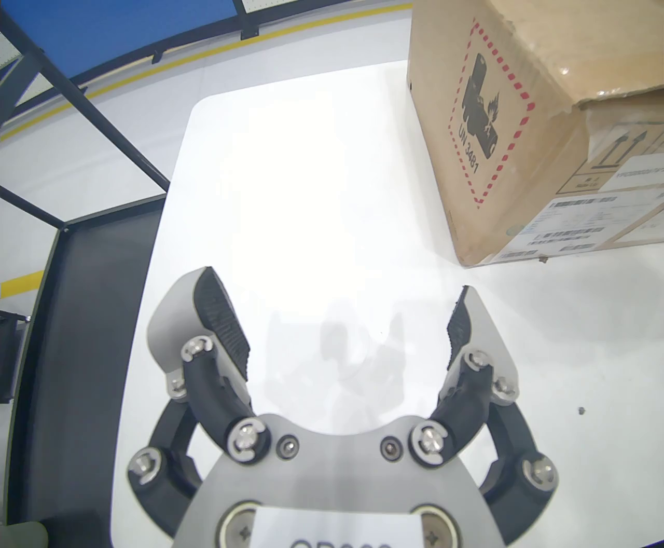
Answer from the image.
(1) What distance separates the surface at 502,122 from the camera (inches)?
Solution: 5.6
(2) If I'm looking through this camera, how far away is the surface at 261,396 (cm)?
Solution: 21.5
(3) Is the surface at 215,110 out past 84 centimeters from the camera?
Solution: Nope.
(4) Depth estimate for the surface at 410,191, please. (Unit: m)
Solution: 0.277
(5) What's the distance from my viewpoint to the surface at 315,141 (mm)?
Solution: 324
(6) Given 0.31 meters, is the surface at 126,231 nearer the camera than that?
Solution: Nope.
